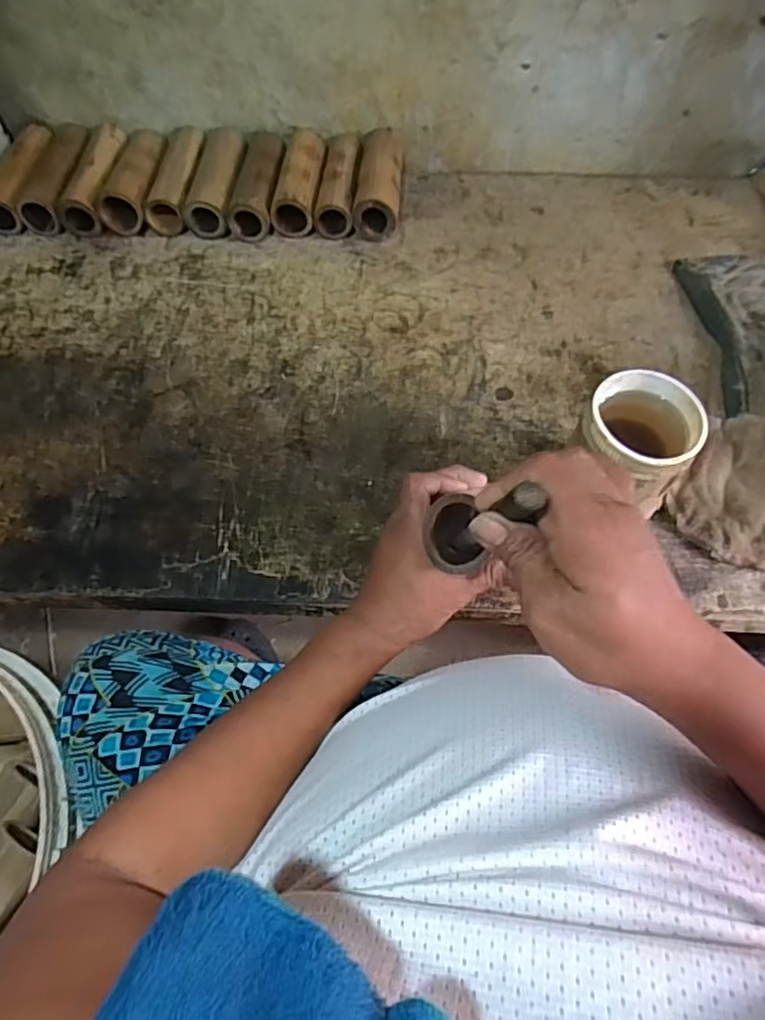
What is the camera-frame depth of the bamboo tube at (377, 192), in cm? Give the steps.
Edges: (386, 130), (372, 241)
True span across the view: about 15.1 cm
Apparent span = sqrt((386 - 372)^2 + (241 - 130)^2) = 112 px
Focal length: about 600 px
Distance = focal length * true span / apparent span = 600 * 15.1 / 112 = 80.9 cm
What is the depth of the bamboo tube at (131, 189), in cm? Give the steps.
Edges: (144, 129), (117, 235)
True span across the view: about 14.9 cm
Apparent span = sqrt((144 - 117)^2 + (235 - 129)^2) = 109 px
Distance = focal length * true span / apparent span = 600 * 14.9 / 109 = 82.0 cm
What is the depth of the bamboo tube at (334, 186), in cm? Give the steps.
Edges: (342, 134), (331, 240)
True span across the view: about 14.5 cm
Apparent span = sqrt((342 - 331)^2 + (240 - 134)^2) = 107 px
Distance = focal length * true span / apparent span = 600 * 14.5 / 107 = 81.3 cm
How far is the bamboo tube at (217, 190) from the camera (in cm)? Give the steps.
Edges: (224, 127), (202, 238)
True span across the view: about 15.3 cm
Apparent span = sqrt((224 - 202)^2 + (238 - 127)^2) = 113 px
Distance = focal length * true span / apparent span = 600 * 15.3 / 113 = 81.2 cm
